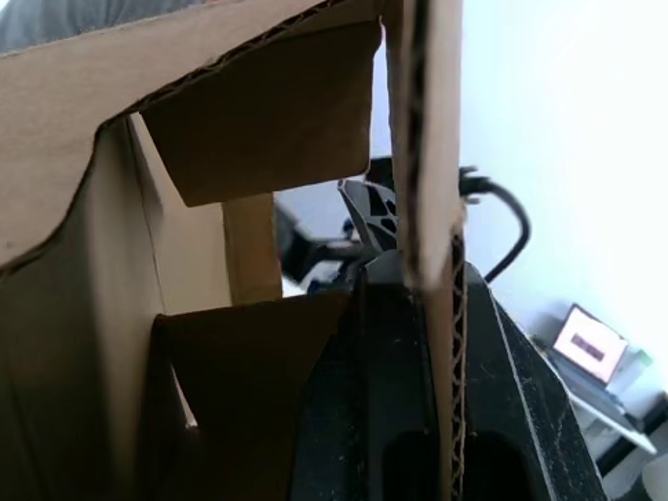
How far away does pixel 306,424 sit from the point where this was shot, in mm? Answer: I'd estimate 64 mm.
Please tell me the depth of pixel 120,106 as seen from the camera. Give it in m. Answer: 0.053 m.
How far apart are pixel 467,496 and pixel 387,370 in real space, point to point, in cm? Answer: That's roughly 1.7 cm.
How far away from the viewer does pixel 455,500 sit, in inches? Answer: Depth: 2.4 in.
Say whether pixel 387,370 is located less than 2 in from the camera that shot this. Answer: No
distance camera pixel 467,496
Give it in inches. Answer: 2.5 in from the camera.
